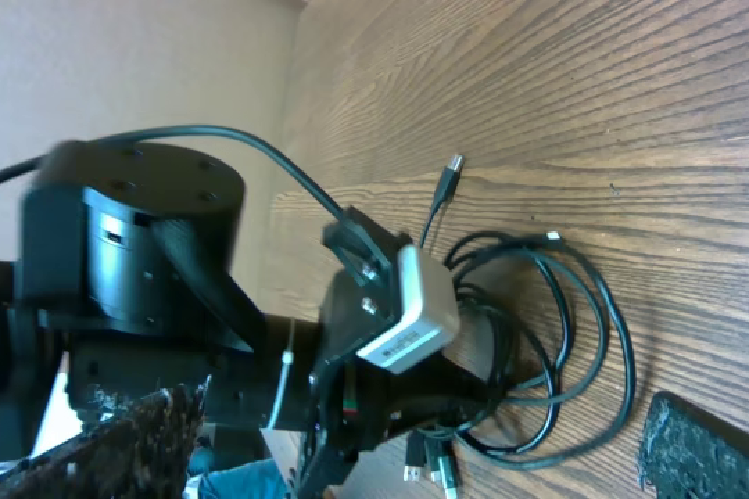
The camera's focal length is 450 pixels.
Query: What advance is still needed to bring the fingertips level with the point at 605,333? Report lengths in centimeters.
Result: approx. 11.7 cm
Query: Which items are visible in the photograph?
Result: Robot arm, silver module, dark cables, cable connectors, wooden surface, dark gripper fingers
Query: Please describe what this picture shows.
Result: A black robotic arm with a small silver module attached to it extends over a wood-grain surface, close to a bundle of dark cables.
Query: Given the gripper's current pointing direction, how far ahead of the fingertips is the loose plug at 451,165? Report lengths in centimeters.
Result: approx. 28.0 cm
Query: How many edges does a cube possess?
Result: Twelve edges
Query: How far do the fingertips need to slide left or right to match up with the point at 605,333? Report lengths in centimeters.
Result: right: 8.9 cm
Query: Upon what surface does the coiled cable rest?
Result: The coiled cable rests on a wooden surface with visible grain.
